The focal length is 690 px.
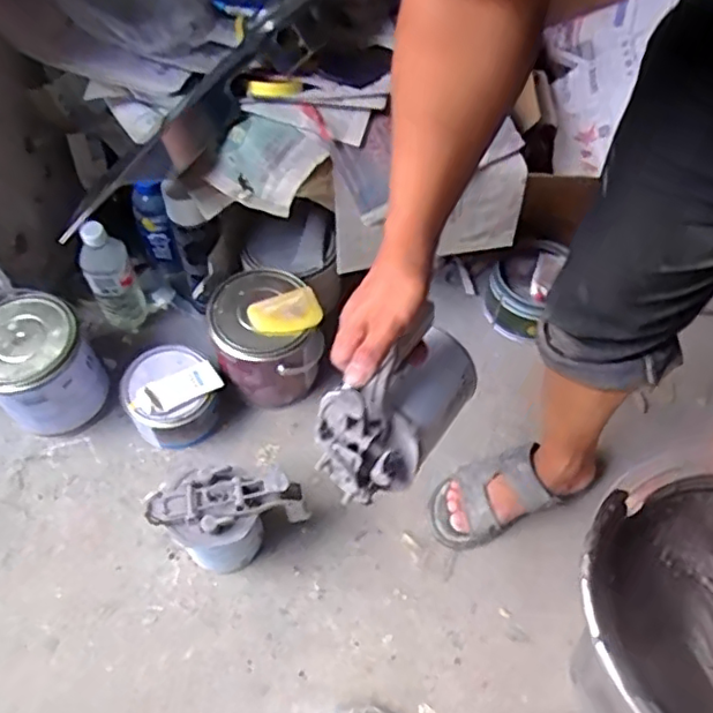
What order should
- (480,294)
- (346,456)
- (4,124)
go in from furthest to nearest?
(480,294) → (4,124) → (346,456)

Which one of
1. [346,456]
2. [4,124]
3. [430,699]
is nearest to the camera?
[346,456]

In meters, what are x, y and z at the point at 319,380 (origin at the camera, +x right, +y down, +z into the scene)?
(-0.060, 0.038, 1.112)

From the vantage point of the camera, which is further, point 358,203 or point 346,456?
point 358,203

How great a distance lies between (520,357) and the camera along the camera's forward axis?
1.148 metres

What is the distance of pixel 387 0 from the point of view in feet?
3.421

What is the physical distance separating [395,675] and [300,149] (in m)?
0.691

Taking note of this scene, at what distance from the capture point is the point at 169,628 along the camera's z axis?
3.020 ft

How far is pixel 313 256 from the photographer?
109.1 cm

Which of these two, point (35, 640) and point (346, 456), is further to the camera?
point (35, 640)

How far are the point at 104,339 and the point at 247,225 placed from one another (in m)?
0.321

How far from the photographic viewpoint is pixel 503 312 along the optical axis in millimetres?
1148

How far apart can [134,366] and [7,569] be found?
32.7cm

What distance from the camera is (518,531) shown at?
3.298ft

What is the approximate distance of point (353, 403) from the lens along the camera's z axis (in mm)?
581

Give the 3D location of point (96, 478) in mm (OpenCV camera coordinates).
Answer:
(-393, 184, 1044)

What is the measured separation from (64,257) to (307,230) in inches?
16.89

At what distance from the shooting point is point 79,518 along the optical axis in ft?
3.310

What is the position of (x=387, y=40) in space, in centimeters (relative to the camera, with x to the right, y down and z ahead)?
(4.7, -48.3, 105.7)

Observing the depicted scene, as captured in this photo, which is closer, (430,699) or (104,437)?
(430,699)

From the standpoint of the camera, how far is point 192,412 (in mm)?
1012

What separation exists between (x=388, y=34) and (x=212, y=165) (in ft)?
1.203

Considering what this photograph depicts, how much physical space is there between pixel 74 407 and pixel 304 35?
63.1cm
